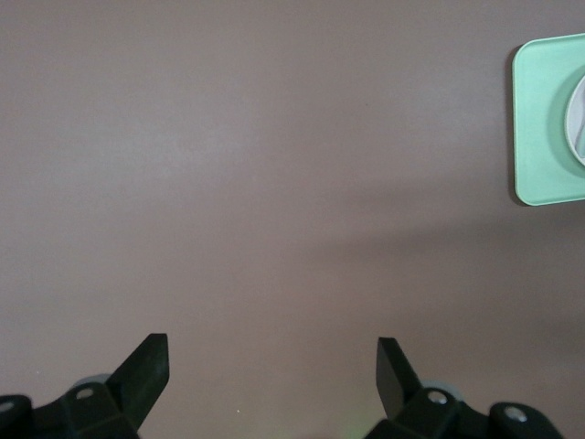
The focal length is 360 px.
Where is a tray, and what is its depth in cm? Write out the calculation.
Position in the image: (549, 66)
Edge pixels: (548, 38), (548, 203)
Span in the image = 203 - 38 = 165 px
Physical span ≈ 26.8 cm
Depth = focal length × physical span / span in the image = 360 × 26.8 / 165 = 58.5 cm
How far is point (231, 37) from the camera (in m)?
0.558
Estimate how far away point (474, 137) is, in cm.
59.2
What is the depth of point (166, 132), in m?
0.579
